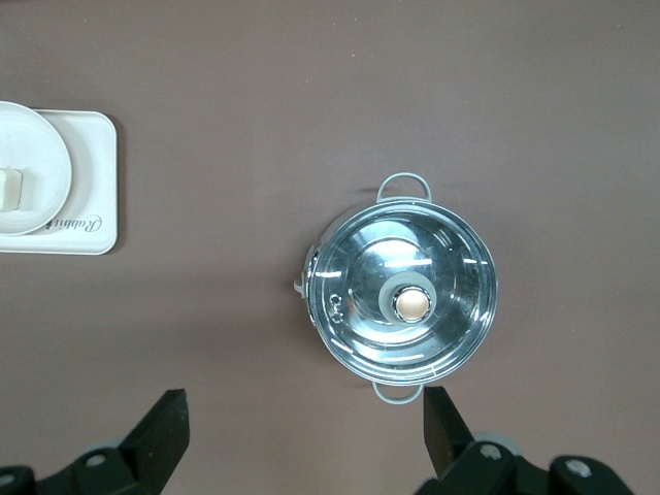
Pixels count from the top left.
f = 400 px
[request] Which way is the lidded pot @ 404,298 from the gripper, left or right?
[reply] Confirmed: right.
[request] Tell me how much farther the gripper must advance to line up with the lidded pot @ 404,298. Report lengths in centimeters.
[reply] Something like 29.2 cm.
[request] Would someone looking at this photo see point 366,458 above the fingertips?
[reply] No.
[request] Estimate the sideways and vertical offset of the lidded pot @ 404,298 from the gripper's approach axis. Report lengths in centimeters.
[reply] Move the gripper 9.6 cm right and 3.1 cm down.
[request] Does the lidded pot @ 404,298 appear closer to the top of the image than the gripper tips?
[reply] Yes.
